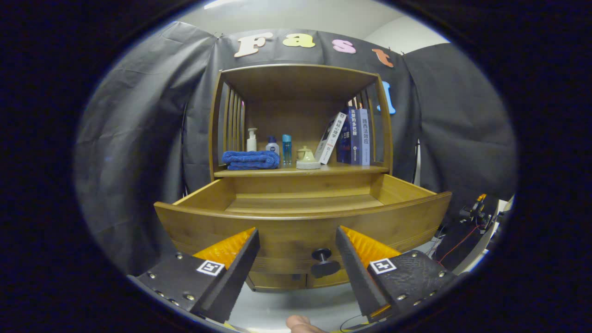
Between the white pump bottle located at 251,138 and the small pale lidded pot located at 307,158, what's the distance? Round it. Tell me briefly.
Close to 0.32 m.
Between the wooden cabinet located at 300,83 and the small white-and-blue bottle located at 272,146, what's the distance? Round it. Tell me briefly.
Close to 0.33 m.
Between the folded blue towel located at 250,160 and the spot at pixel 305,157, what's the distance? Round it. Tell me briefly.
Close to 0.16 m.
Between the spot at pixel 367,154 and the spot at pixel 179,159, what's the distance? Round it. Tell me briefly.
Close to 0.90 m.
